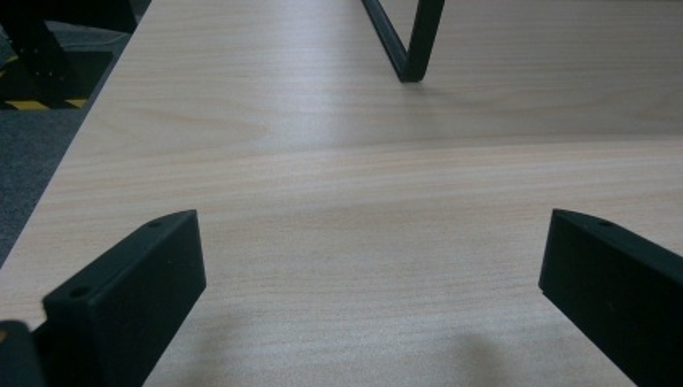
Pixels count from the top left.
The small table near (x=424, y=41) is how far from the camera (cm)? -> About 23 centimeters.
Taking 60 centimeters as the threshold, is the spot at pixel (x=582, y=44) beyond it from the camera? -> no
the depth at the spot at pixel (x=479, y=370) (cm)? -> Somewhere near 13 centimeters.
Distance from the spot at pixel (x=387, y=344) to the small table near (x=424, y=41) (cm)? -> About 19 centimeters.
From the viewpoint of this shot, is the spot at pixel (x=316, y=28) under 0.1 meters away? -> no
